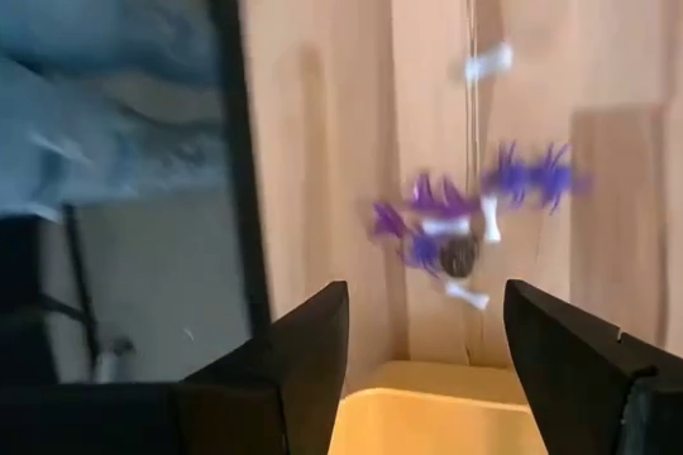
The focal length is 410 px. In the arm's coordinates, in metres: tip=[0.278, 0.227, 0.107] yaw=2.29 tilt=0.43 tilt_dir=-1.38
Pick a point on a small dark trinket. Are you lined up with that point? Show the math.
Small dark trinket: pixel (459, 248)
Going straight down, the gripper lands at: (494, 232)
Gap right in the picture ≈ -0.018 m
Gap up in the picture ≈ -0.010 m
Picture right, in the arm's axes = (cos(yaw), sin(yaw)) = (cos(2.29), sin(2.29)) = (-0.659, 0.752)
Picture up, in the arm's axes = (-sin(yaw), cos(yaw)) = (-0.752, -0.659)
Move = gap right × picture right + gap up × picture up = -0.018 × (-0.659, 0.752) + (-0.010) × (-0.752, -0.659) = (0.019, -0.007) m
New position = tip + move = (0.278, 0.227) + (0.019, -0.007) = (0.297, 0.220) m
Length of the move = √(0.019² + (-0.007)²) = 0.02025 m
Lined up (within 0.02 m)? 0.02025 ≥ 0.02, so no
